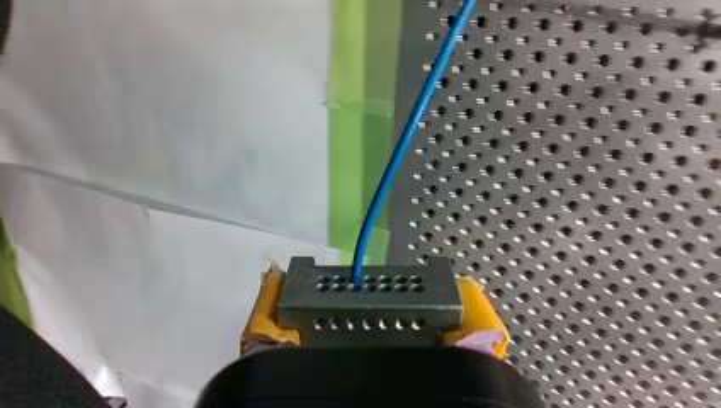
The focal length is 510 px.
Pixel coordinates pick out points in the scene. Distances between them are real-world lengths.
A straight line from point (x=398, y=211) to point (x=315, y=206) would be 0.071 m long.
Point (x=398, y=211) has a depth from the camera of 0.406 m.
The estimated distance from point (x=410, y=97) to point (x=485, y=111) is 0.054 m.
Point (x=485, y=111) appears at a camera distance of 0.359 m.
As the crow flies, point (x=679, y=28) to point (x=133, y=165) is 0.438 m.
Looking at point (x=133, y=165) and point (x=410, y=97), the camera sits closer to point (x=410, y=97).
The camera depth at point (x=596, y=68) is 0.330 m.
